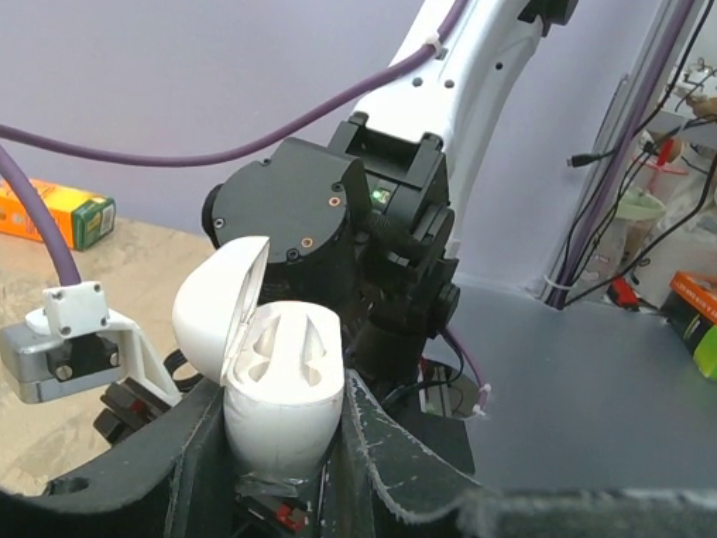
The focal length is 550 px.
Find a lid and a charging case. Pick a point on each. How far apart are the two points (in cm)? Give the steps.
Lid: pixel (215, 305), depth ≈ 10.8 cm
Charging case: pixel (271, 355), depth ≈ 11.6 cm
Difference in the image plane ≈ 1.5 cm
Depth difference = 11.6 - 10.8 = 0.8 cm
Distance = sqrt(difference in the image plane^2 + depth difference^2) = sqrt(1.5^2 + 0.8^2) = 1.7 cm
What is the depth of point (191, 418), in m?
0.103
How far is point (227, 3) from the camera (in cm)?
66.5
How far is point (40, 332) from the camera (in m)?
0.202
